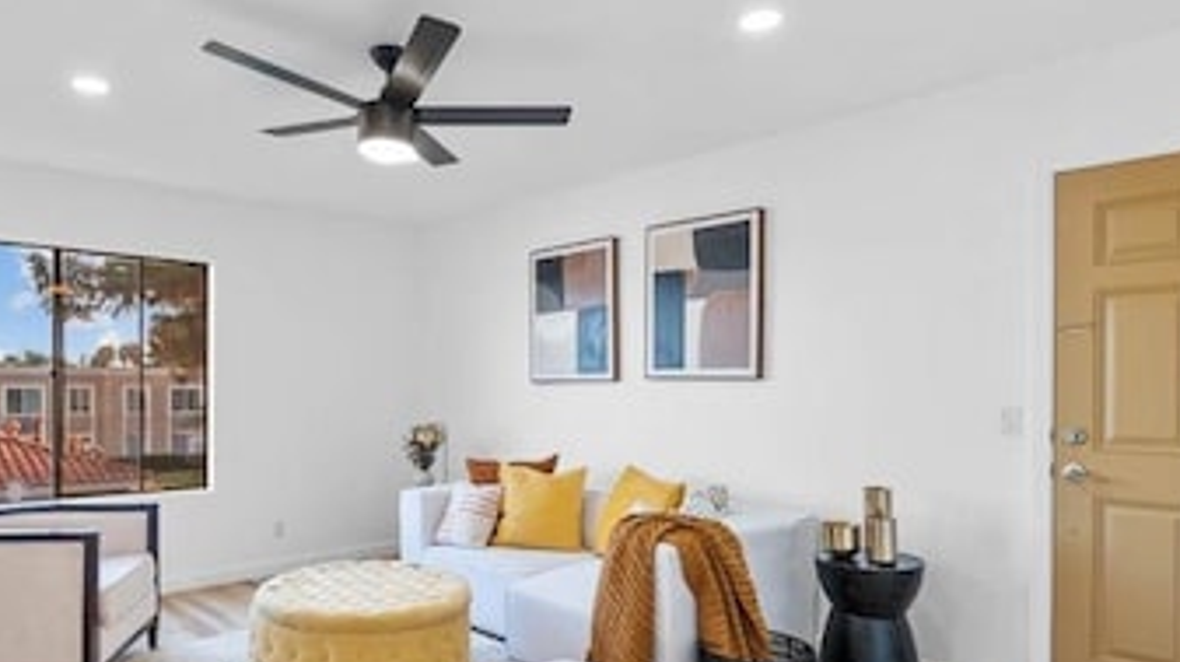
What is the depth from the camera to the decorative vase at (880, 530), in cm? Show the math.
Opposite edges: (879, 484), (878, 566)
True size parallel to the image plane: about 32.3 cm
Apparent size = sqrt((879 - 878)^2 + (566 - 484)^2) = 82 px
Focal length: about 840 px
Depth = focal length * true size / apparent size = 840 * 32.3 / 82 = 330.9 cm
